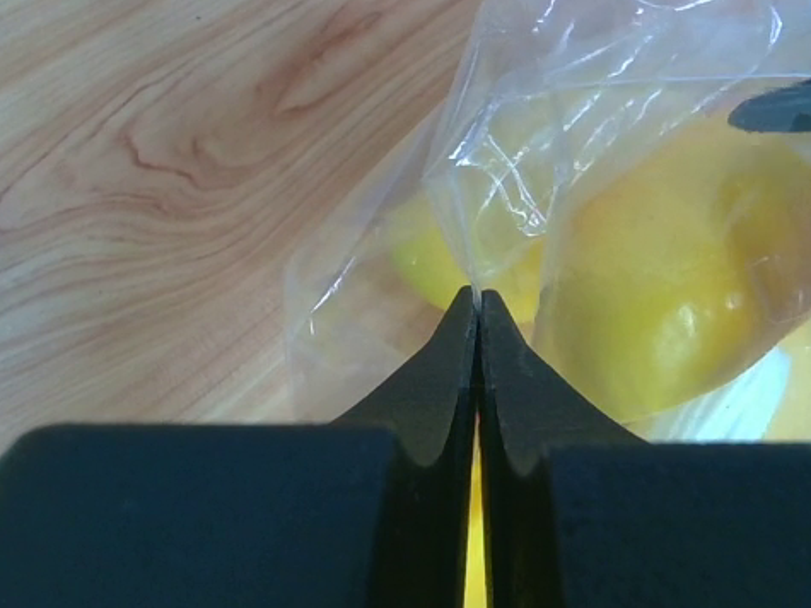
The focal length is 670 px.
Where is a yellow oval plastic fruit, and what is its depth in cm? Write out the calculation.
Pixel: (712, 248)
Edge pixels: (630, 170), (774, 343)
Apparent size = sqrt((774 - 630)^2 + (343 - 170)^2) = 225 px
Physical size: about 5.1 cm
Depth = focal length * physical size / apparent size = 670 * 5.1 / 225 = 15.2 cm
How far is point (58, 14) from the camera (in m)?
0.178
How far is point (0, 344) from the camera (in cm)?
17.7
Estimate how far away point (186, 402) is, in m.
0.202
